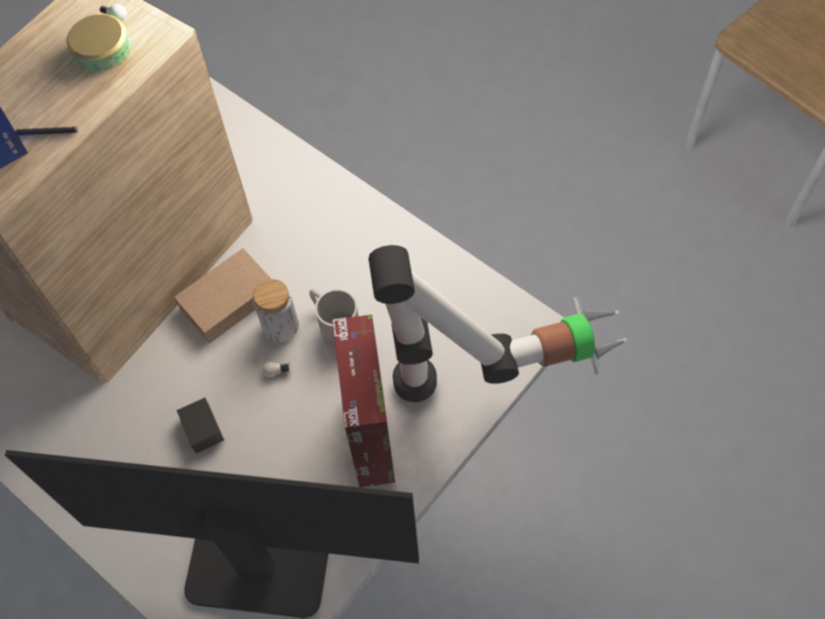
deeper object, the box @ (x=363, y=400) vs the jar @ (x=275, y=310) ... the jar
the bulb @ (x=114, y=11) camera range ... 5 ft
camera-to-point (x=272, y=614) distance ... 5 ft
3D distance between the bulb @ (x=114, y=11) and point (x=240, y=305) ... 2 ft
